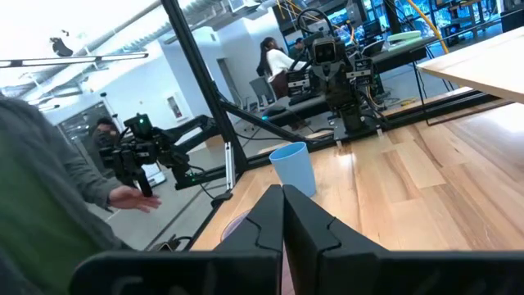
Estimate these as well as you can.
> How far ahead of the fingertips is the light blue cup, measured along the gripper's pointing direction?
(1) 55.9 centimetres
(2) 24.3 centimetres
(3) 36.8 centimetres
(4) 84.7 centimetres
(3) 36.8 centimetres
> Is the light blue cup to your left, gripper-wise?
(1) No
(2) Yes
(1) No
